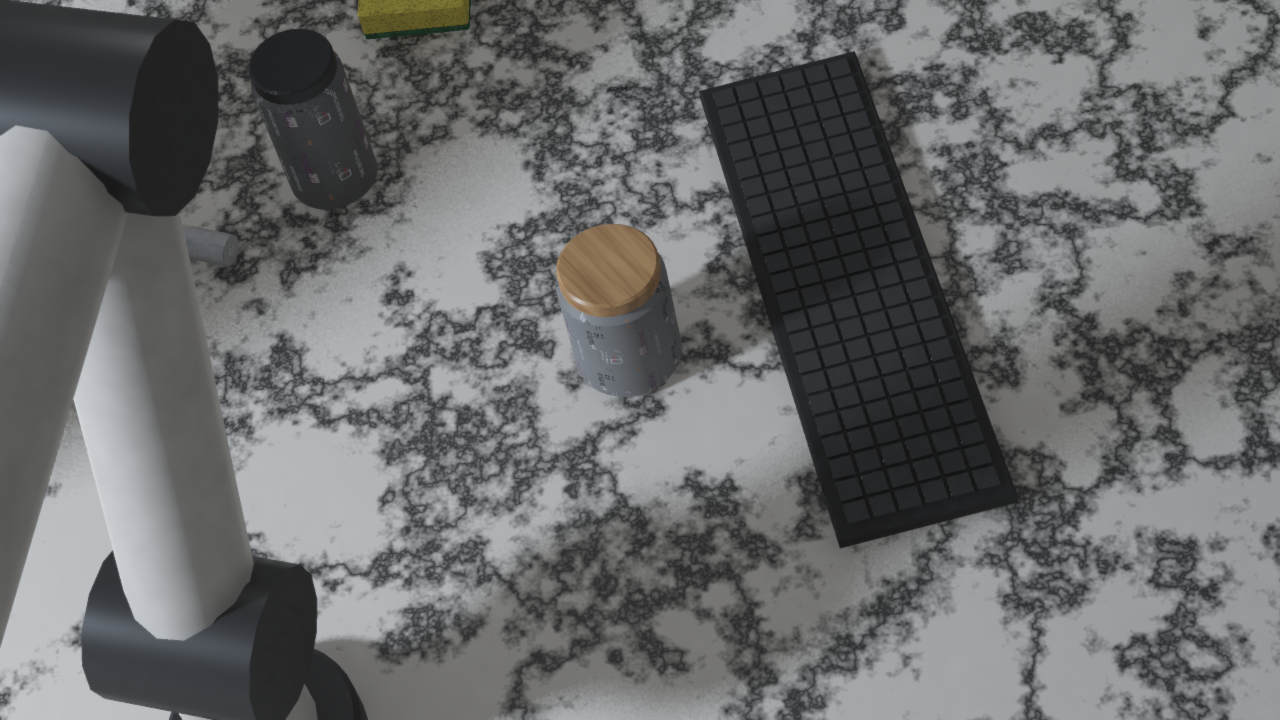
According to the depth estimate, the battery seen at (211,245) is 6.2 feet from the camera.
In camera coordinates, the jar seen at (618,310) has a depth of 5.6 feet.
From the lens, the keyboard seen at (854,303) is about 5.9 feet away.
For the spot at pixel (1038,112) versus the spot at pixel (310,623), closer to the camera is the spot at pixel (310,623).
